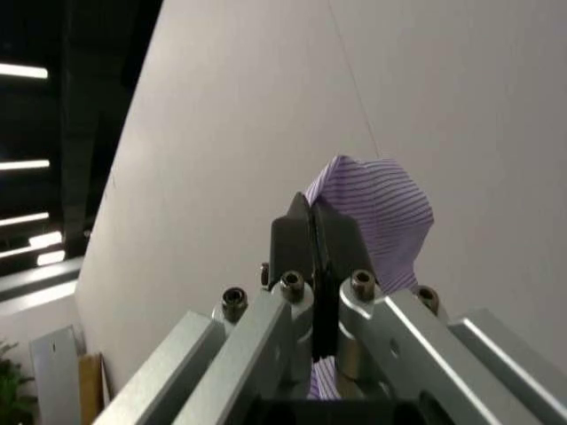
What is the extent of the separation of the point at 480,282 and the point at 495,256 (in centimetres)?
3.8

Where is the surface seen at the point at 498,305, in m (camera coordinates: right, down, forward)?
(0.326, 0.106, 0.434)

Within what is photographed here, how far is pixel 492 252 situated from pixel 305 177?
36.2cm

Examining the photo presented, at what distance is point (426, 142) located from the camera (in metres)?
0.48

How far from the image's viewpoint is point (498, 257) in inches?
16.82

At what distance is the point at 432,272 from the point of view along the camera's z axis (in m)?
0.50

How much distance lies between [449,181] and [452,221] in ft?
0.16

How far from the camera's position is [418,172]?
49.6 cm

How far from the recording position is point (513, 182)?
0.41 m

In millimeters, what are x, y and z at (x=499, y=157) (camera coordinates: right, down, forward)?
(311, -60, 413)

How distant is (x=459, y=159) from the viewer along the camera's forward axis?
0.45m

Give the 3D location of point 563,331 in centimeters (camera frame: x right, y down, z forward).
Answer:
(37.6, 12.0, 38.7)

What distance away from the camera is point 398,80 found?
505 millimetres

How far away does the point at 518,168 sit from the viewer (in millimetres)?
399

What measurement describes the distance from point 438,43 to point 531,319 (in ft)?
1.11

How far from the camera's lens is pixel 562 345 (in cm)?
38.9
